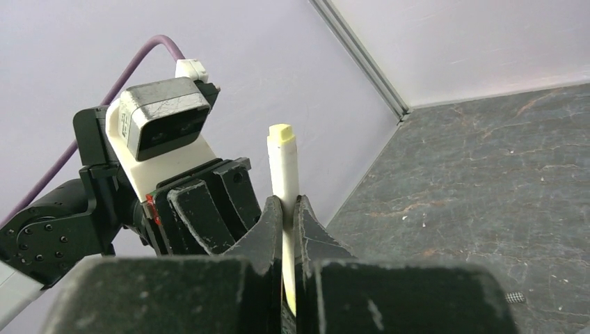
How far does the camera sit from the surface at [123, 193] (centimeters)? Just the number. 25.5
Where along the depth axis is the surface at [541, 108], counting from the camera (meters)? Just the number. 0.509
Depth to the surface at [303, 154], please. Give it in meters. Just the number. 0.761
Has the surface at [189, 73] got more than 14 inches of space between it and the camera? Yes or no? no
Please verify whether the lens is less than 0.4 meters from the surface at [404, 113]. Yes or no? no
